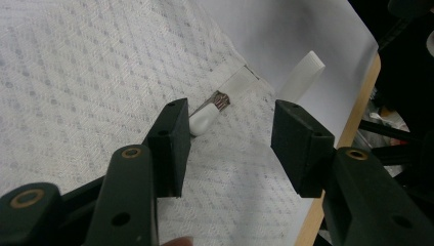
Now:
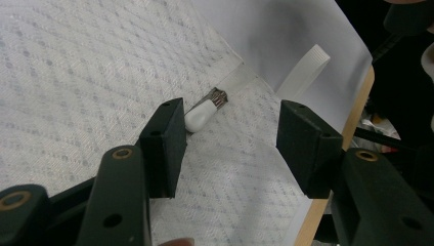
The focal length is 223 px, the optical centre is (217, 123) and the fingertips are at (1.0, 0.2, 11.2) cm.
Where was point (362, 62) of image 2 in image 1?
[369, 49]
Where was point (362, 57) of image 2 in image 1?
[369, 45]
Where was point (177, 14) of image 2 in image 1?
[184, 15]
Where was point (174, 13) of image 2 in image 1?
[181, 14]
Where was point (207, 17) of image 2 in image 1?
[212, 17]
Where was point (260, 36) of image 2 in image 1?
[264, 35]
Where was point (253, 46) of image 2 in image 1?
[258, 46]
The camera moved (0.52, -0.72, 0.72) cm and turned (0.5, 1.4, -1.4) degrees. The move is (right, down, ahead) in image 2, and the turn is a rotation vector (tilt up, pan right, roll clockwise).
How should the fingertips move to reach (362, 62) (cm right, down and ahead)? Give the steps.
In image 1: (369, 49)
Lens distortion: small
Without the rotation = (369, 49) rotated by (-0.5, -1.4, 1.4) degrees = (362, 56)
Parallax in y = 56 − 62 = -6 px, too small to triangulate
Depth by eye ≈ 22.6 cm
Right of the camera ≈ 14.9 cm
Down from the camera ≈ -6.3 cm
From the fingertips = (right, down, depth) − fingertips = (14.9, -6.3, 22.6) − (1.0, 0.2, 11.2) = (13.9, -6.5, 11.4) cm
Would closing now pinch that exact spot? no
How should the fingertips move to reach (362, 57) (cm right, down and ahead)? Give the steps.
In image 1: (369, 45)
Lens distortion: small
Without the rotation = (369, 45) rotated by (-0.5, -1.4, 1.4) degrees = (363, 52)
Parallax in y = 52 − 57 = -5 px, too small to triangulate
Depth by eye ≈ 22.8 cm
Right of the camera ≈ 15.1 cm
Down from the camera ≈ -6.8 cm
From the fingertips = (right, down, depth) − fingertips = (15.1, -6.8, 22.8) − (1.0, 0.2, 11.2) = (14.1, -7.0, 11.6) cm
Would closing now pinch that exact spot? no
